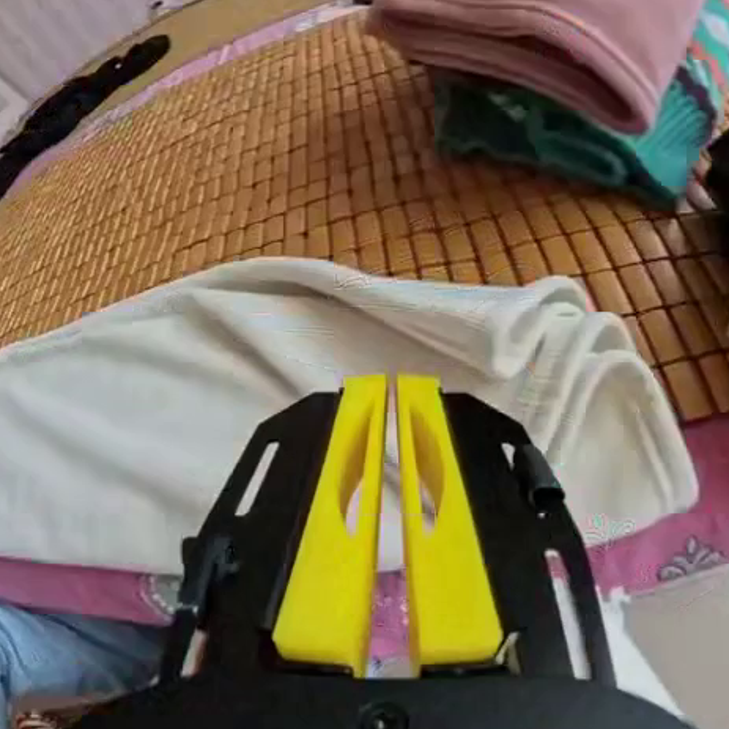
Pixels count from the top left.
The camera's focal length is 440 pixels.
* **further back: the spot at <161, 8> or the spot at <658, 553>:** spot at <161, 8>
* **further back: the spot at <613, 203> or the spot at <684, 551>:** spot at <613, 203>
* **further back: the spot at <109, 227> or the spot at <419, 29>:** spot at <109, 227>
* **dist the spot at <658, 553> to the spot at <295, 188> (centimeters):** 52
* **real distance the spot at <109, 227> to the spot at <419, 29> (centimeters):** 55
